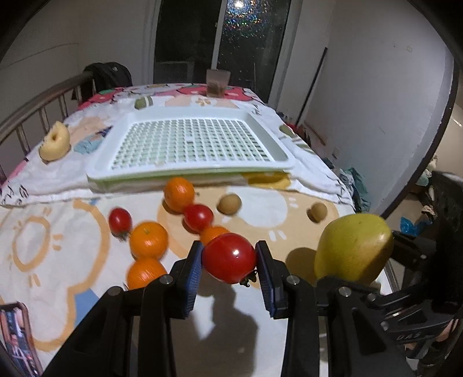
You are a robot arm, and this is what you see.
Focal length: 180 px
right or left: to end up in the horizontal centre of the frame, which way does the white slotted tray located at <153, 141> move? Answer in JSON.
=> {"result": "right"}
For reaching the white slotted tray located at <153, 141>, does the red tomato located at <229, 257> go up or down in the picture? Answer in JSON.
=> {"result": "up"}
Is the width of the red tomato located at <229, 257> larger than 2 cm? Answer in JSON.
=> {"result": true}
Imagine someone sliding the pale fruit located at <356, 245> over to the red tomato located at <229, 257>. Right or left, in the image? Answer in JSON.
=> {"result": "left"}
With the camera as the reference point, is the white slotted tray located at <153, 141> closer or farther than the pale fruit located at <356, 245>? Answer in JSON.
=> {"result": "farther"}
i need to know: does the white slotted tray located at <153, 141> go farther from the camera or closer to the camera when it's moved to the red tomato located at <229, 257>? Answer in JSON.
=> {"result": "closer"}
